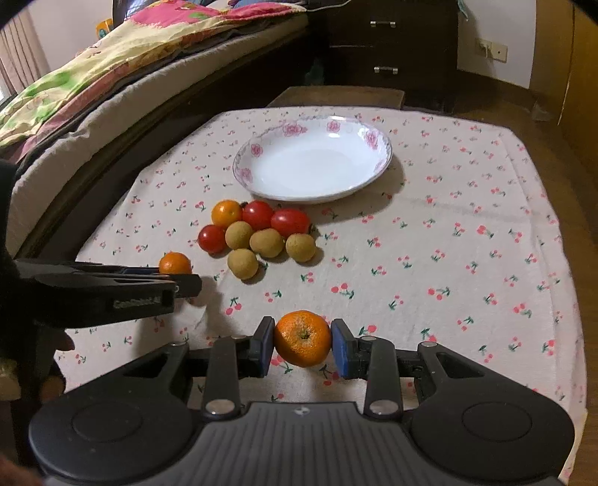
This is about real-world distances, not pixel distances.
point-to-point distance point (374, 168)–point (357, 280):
5 inches.
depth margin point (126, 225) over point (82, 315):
9 inches.
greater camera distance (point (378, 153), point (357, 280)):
Point (378, 153).
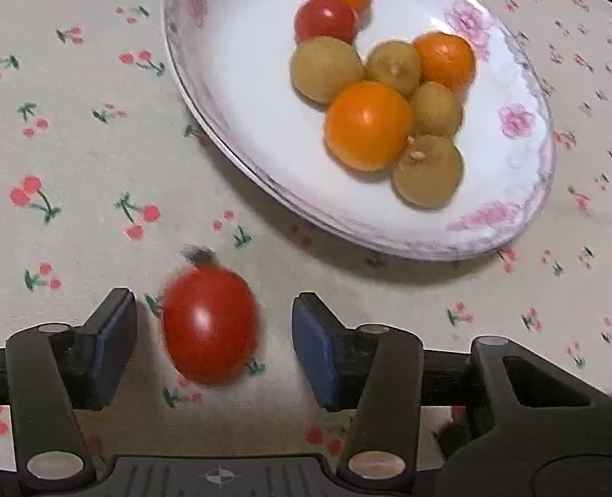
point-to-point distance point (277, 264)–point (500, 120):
5 inches.
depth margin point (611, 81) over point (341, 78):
6 inches.
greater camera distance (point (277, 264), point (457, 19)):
Point (457, 19).
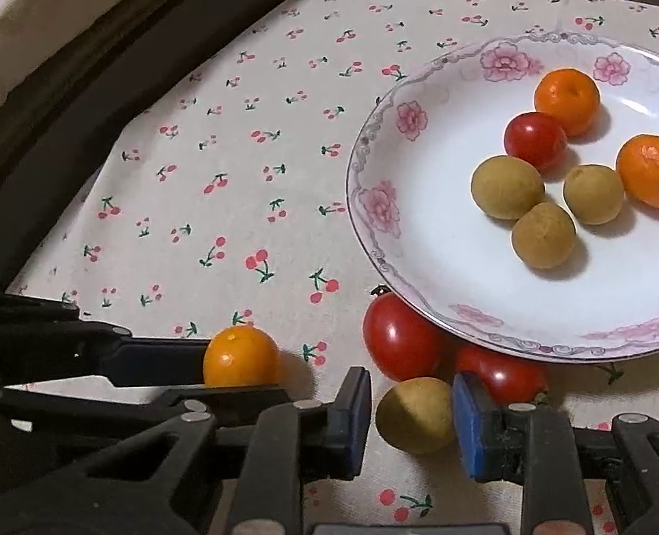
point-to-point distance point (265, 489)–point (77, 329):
5 inches.
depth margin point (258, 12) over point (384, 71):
4 inches.
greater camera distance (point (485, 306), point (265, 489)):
Point (485, 306).
